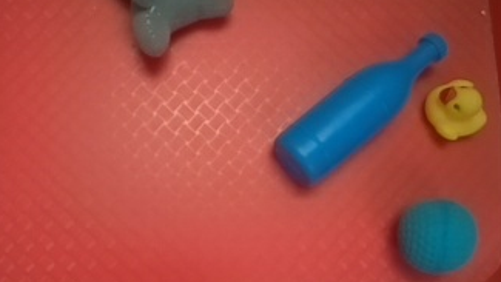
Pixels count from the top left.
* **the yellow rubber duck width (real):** 0.029 m
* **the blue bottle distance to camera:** 0.272 m
